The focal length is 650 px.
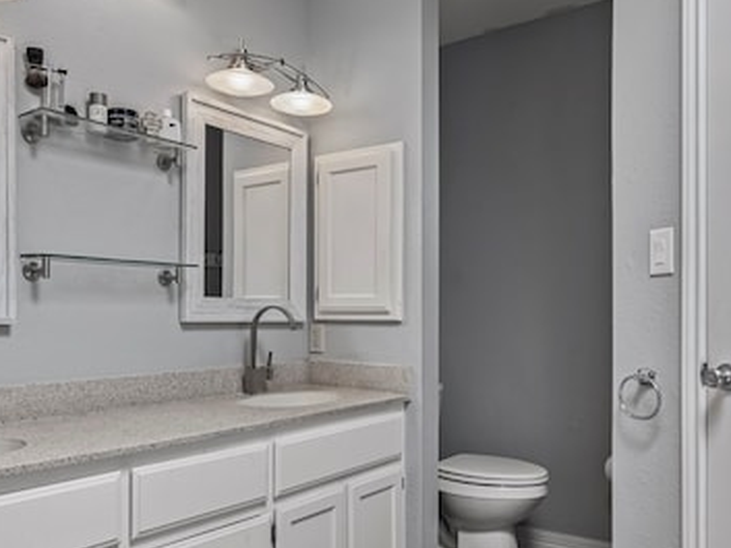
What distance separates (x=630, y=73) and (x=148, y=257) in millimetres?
1579

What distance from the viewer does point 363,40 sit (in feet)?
8.70

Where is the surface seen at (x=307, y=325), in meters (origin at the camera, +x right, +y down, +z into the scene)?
(-0.24, 0.22, 2.67)

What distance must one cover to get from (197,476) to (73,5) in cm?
142

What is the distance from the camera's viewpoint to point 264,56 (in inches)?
102

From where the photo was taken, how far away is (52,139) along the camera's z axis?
1.85 m

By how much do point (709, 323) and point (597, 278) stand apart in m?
1.26

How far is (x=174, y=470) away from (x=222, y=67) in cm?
154

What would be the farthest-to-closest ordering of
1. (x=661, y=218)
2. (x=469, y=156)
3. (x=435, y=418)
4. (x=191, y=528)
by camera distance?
(x=469, y=156) → (x=435, y=418) → (x=661, y=218) → (x=191, y=528)

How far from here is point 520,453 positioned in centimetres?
312

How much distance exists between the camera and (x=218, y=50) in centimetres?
242

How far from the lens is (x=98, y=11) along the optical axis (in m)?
2.01

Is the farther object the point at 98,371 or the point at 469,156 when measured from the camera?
the point at 469,156

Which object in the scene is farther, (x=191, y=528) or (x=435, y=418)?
(x=435, y=418)

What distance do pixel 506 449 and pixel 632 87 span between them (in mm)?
1826

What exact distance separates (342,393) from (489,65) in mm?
1910

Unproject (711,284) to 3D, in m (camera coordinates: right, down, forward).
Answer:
(0.88, 0.03, 1.71)

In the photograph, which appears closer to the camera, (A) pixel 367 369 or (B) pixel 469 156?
(A) pixel 367 369

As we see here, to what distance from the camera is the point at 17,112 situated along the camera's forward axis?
1771 millimetres

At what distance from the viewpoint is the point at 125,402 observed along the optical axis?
196cm

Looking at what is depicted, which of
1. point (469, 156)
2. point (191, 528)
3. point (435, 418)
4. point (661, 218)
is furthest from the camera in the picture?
point (469, 156)

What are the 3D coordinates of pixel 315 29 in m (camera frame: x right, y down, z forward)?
(-0.21, -1.01, 2.80)

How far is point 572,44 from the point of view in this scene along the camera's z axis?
10.3 feet
